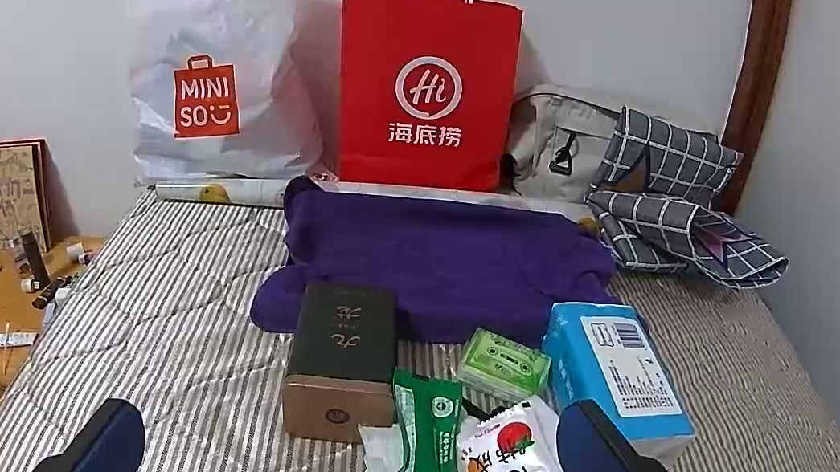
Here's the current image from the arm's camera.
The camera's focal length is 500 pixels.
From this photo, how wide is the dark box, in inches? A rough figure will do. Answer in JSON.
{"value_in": 3}

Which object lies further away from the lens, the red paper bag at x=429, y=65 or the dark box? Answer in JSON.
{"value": "red paper bag"}

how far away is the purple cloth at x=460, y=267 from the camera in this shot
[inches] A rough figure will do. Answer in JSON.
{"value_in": 21}

